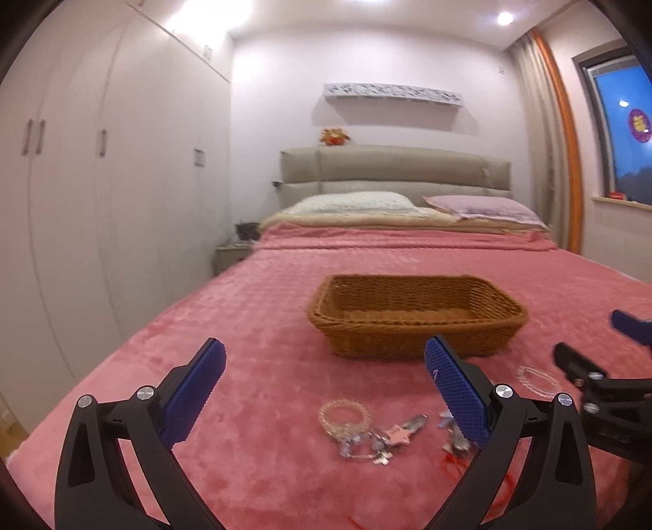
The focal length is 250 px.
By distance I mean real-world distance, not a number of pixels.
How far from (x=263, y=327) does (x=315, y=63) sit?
88.88 inches

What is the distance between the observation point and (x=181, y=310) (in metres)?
0.443

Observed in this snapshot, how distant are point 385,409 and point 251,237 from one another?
6.277ft

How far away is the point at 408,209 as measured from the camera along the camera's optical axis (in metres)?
1.236

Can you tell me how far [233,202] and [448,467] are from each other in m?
2.203

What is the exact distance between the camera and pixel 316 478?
140 mm

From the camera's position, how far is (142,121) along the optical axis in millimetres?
853

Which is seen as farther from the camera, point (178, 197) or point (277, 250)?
point (178, 197)

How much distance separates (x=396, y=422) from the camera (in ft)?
0.631

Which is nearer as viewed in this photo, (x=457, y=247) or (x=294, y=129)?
(x=457, y=247)

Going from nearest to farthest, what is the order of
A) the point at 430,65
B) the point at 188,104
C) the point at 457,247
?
the point at 457,247, the point at 188,104, the point at 430,65

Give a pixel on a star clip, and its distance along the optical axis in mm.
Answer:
[397,434], 169 mm

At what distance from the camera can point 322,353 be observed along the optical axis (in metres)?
0.314

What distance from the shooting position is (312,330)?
1.224ft

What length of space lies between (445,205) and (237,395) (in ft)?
4.590

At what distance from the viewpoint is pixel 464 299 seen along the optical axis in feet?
1.303

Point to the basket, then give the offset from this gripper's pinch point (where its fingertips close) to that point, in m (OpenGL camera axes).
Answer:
[416,338], offset (0.101, -0.043, -0.131)

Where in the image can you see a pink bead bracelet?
(326, 416)

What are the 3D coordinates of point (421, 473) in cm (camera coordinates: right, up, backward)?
(7.2, -15.5, -13.4)

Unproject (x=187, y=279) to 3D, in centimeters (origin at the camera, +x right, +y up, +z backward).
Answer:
(-88.1, -6.0, -141.9)
